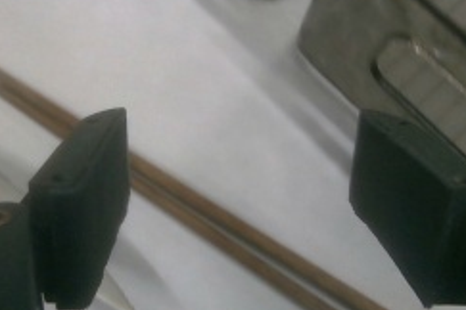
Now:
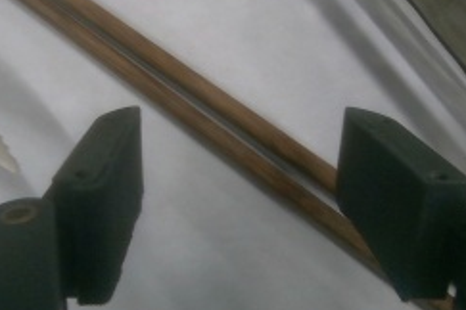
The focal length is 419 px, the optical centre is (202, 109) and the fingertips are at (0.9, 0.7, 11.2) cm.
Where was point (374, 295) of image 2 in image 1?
out of view
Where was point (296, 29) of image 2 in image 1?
[323, 184]
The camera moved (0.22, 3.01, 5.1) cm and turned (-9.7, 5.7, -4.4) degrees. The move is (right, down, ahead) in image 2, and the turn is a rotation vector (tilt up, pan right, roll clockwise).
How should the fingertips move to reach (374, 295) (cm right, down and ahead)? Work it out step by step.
Match in image 1: out of view, so can't triangulate
Depth: about 12.4 cm
Right of the camera = (x - centre x) * depth / focal length = (374 - 202) * 12.4 / 419 = 5.1 cm
Down from the camera = (y - centre y) * depth / focal length = (295 - 109) * 12.4 / 419 = 5.5 cm
From the fingertips = (right, down, depth) - fingertips = (5.1, 5.5, 12.4) - (0.9, 0.7, 11.2) = (4.2, 4.8, 1.2) cm
Between the fingers? no
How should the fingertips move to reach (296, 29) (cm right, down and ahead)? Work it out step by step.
Match in image 1: (323, 184)
Lens distortion: small
Without the rotation = (323, 184) rotated by (9.7, -5.7, 4.4) degrees = (274, 119)
Shift in y = 119 - 29 = 90 px
Pixels from centre = 119 - 109 = 10 px
Depth = (focal length * move down - pixels from centre * move ahead) / shift = (419 * 3.01 - 10 * 5.1) / 90 = (1261.19 - 51) / 90 = 1210.19 / 90 = 13.4 cm
Right of the camera = (x - centre x) * depth / focal length = (296 - 202) * 13.4 / 419 = 3.0 cm
Down from the camera = (y - centre y) * depth / focal length = (29 - 109) * 13.4 / 419 = -2.6 cm
From the fingertips = (right, down, depth) - fingertips = (3.0, -2.6, 13.4) - (0.9, 0.7, 11.2) = (2.1, -3.3, 2.2) cm
Between the fingers? no
